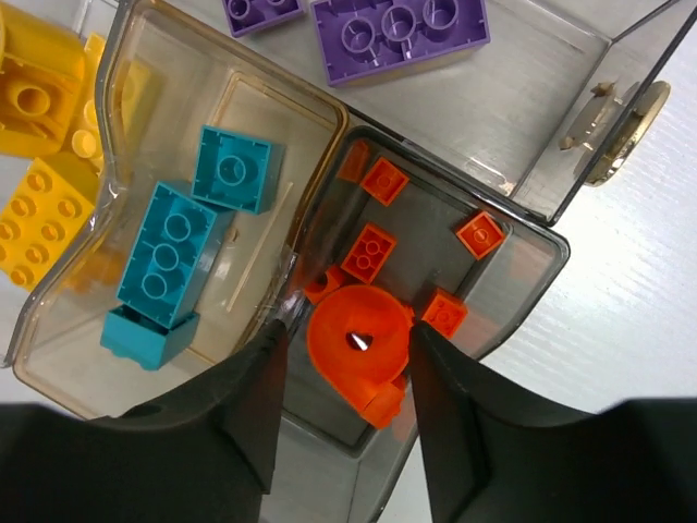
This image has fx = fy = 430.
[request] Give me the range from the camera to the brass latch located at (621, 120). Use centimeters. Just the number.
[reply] 13
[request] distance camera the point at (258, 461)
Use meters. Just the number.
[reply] 0.10
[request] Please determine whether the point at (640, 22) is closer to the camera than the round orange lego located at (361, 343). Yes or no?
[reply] Yes
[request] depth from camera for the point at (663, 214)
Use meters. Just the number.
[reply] 0.18
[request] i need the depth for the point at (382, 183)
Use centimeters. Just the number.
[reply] 19
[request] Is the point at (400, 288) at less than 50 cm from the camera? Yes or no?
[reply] Yes
